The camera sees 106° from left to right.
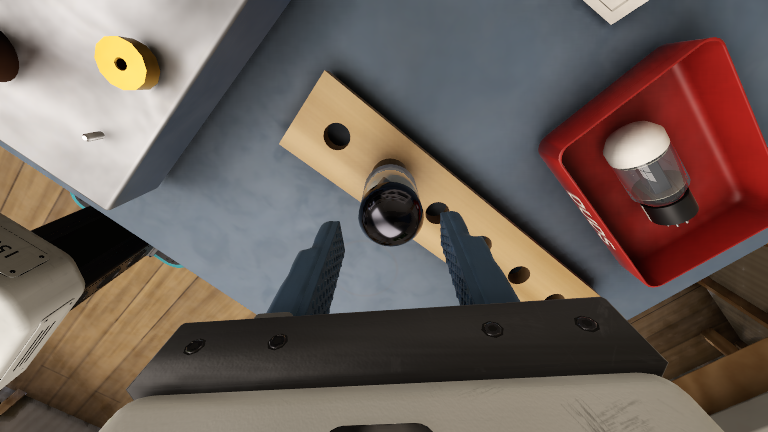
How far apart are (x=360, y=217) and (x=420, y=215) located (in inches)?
1.42

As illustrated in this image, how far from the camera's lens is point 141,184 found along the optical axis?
233 millimetres

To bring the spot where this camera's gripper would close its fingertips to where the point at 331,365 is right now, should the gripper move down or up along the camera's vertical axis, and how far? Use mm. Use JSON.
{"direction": "down", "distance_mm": 23}

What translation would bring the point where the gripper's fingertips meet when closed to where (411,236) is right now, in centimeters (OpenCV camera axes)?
(1.2, 0.3, 1.1)

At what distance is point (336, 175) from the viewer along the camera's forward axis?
0.255 m

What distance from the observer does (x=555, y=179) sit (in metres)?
0.273

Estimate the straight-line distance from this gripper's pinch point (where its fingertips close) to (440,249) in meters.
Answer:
0.135

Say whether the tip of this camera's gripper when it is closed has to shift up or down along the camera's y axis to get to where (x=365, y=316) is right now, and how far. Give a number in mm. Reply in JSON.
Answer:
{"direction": "down", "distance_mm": 17}

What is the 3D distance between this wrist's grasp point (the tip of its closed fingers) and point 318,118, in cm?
12.7

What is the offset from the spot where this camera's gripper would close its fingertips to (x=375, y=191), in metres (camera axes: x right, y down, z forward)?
(-0.009, -0.023, 0.008)

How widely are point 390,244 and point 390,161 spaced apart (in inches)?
3.46

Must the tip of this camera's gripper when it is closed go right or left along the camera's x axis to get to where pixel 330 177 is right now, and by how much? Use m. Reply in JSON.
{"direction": "left", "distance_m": 0.051}

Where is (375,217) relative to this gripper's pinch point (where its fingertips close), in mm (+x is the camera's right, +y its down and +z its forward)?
(-9, -8, 4)

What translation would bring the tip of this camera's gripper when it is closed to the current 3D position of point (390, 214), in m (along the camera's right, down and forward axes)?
(0.000, -0.010, 0.002)

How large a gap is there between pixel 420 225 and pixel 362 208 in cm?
3.7

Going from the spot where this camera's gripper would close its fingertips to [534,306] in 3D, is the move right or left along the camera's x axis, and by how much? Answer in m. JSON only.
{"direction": "right", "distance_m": 0.033}

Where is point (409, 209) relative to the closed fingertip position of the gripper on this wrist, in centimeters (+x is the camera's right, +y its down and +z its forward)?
(1.1, -1.3, 0.4)

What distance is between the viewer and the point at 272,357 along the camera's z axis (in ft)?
0.216

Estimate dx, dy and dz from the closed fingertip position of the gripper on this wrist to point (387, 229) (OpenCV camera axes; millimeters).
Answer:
(-2, -1, 5)

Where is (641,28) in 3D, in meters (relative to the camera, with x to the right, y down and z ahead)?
(0.196, -0.143, 0.222)
